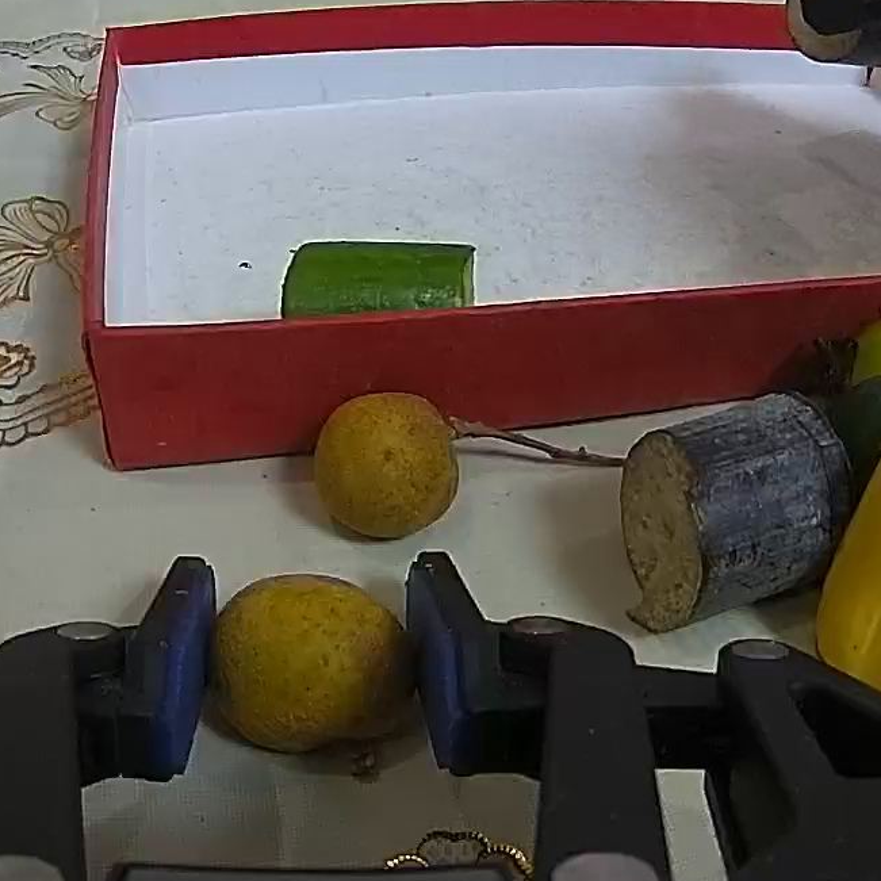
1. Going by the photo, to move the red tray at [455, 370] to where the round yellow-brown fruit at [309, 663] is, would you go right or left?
left
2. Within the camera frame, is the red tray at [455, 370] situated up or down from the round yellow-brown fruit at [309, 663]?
up
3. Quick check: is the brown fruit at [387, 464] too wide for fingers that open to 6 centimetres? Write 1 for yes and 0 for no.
0
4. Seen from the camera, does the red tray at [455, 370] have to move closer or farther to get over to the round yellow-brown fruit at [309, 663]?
closer
